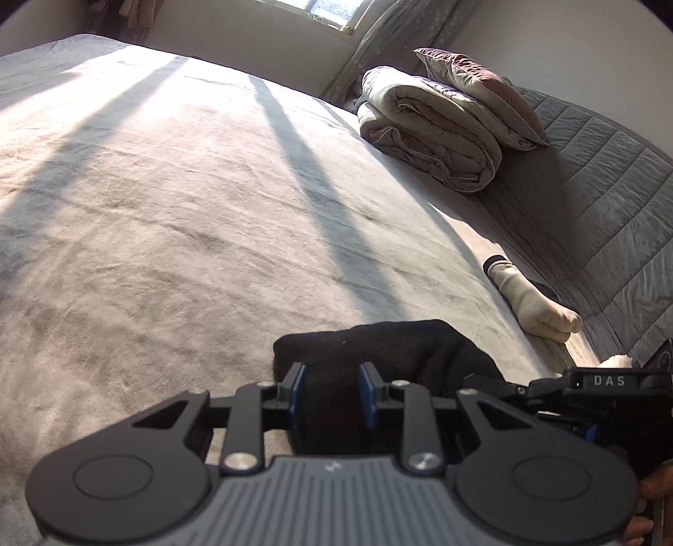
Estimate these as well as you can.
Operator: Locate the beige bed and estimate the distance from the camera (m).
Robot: (168, 209), 0.26 m
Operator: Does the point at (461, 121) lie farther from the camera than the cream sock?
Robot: Yes.
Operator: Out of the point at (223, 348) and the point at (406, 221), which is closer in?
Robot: The point at (223, 348).
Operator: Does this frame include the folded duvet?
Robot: Yes.
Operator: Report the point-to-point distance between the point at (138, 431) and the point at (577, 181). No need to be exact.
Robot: About 1.20 m.
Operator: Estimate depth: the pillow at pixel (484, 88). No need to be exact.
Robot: About 0.77 m.
